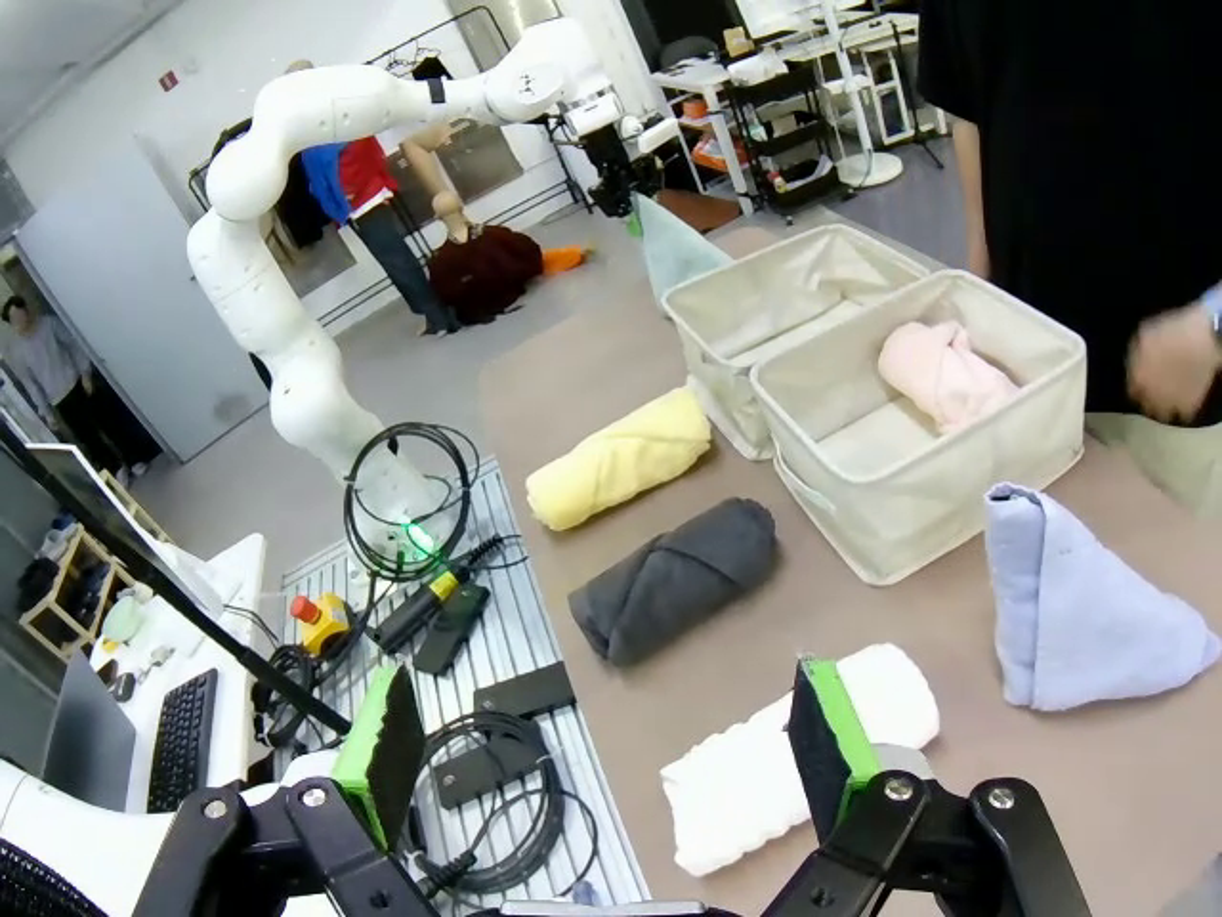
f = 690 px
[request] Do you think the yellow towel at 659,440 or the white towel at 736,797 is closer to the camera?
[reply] the white towel
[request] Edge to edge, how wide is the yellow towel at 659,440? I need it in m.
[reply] 0.083m
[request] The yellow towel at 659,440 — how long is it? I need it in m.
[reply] 0.220m
